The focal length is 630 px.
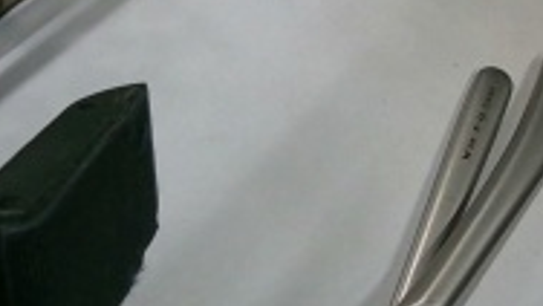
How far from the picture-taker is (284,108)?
0.199 meters

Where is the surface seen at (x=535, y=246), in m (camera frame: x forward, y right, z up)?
(0.185, 0.079, -0.028)

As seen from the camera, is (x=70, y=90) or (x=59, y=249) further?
(x=70, y=90)

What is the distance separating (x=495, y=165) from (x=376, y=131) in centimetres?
3.9

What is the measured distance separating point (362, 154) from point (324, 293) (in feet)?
0.142

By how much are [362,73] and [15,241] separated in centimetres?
15.3

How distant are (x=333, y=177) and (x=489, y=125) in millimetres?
54

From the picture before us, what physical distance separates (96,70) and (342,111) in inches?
3.08

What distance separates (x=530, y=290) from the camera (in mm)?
180

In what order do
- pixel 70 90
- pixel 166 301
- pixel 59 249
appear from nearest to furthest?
pixel 59 249 → pixel 166 301 → pixel 70 90

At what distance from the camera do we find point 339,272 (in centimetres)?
18.0

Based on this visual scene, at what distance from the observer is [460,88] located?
0.204m

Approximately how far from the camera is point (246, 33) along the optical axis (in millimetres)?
209

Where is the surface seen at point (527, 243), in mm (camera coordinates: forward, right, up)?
(185, 76, -27)

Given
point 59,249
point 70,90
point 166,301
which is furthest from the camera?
point 70,90

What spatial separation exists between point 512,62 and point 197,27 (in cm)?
10.9

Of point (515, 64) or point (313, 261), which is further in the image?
point (515, 64)

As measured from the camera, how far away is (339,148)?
0.195 metres

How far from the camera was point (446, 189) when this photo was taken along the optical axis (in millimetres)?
189

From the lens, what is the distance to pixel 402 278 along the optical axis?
0.179m

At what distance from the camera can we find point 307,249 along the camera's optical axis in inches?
7.17

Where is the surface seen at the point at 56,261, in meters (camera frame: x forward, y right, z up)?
(0.071, -0.023, -0.011)
